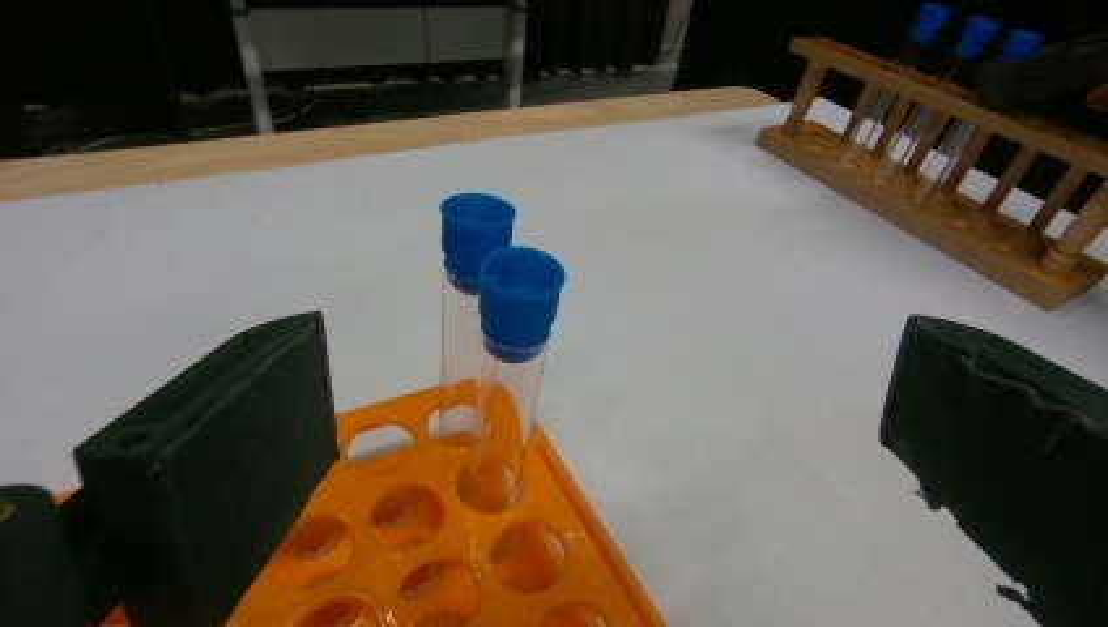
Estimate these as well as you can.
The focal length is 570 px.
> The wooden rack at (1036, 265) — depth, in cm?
34.6 cm
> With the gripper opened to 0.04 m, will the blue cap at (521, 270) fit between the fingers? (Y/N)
Y
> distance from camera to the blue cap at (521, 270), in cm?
11.3 cm
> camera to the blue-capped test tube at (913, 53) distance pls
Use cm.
37.8 cm
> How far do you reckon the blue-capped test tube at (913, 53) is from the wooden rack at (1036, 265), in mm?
158 mm
